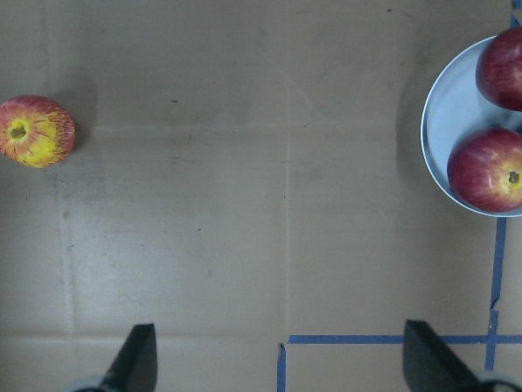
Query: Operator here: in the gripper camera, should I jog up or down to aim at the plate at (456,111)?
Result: up
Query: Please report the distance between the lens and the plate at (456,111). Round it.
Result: approx. 16 inches
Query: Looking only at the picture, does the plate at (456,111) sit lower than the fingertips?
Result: no
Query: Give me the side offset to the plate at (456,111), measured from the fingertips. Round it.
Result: 8 inches to the right
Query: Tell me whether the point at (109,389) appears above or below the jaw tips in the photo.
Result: below
